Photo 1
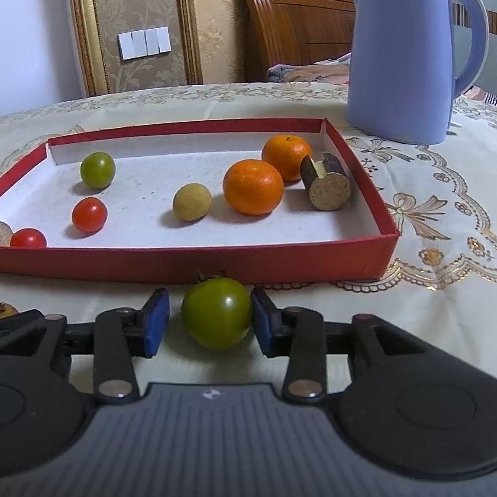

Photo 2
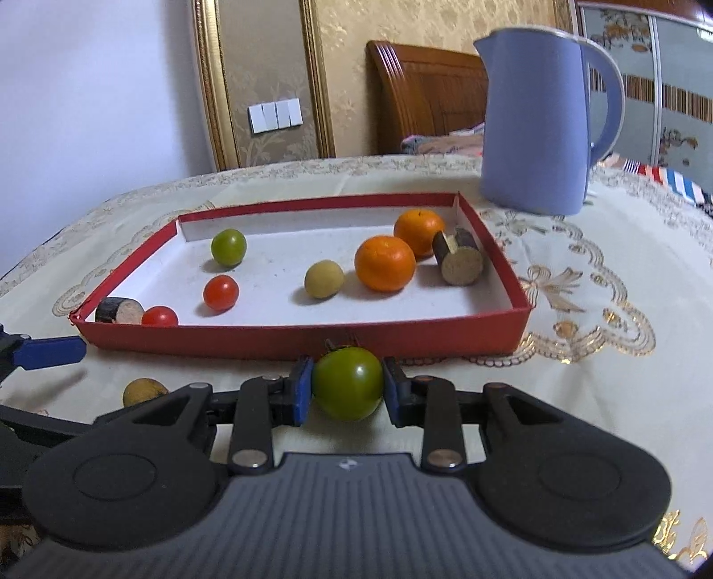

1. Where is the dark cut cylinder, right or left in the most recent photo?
Left
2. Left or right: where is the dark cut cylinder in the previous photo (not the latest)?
Right
